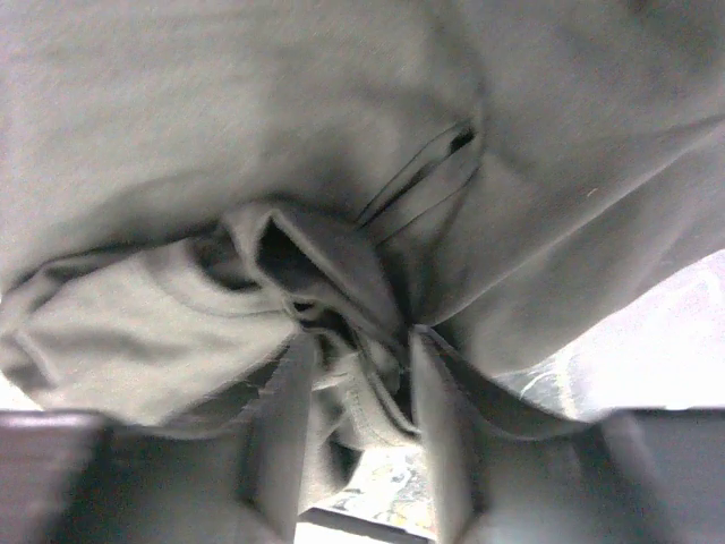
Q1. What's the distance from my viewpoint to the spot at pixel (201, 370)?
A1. Looking through the camera, the spot at pixel (201, 370) is about 17.0 cm away.

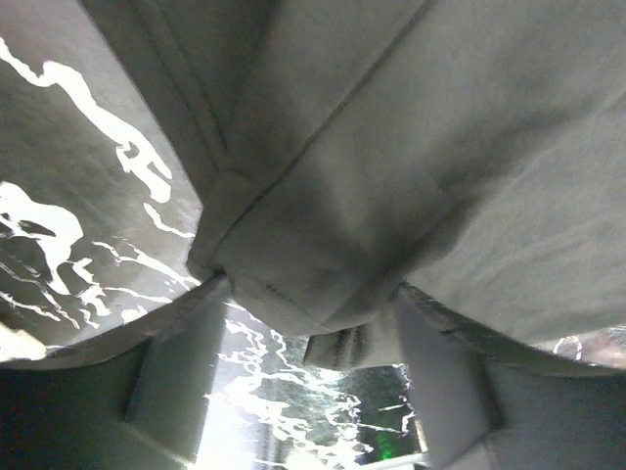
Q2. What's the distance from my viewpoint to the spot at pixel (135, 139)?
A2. Looking through the camera, the spot at pixel (135, 139) is about 12.7 cm away.

